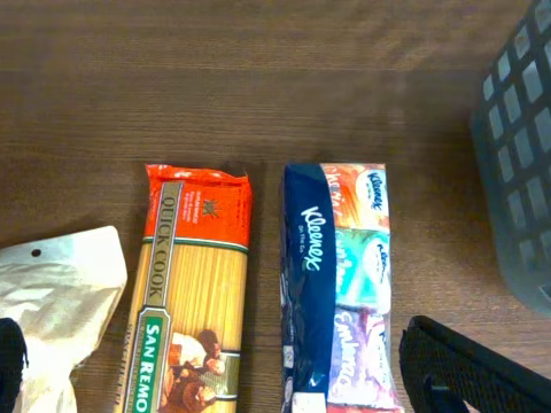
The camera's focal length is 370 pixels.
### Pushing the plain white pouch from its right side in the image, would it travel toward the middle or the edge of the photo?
the edge

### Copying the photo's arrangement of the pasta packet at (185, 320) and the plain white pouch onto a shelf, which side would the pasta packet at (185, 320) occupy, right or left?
right

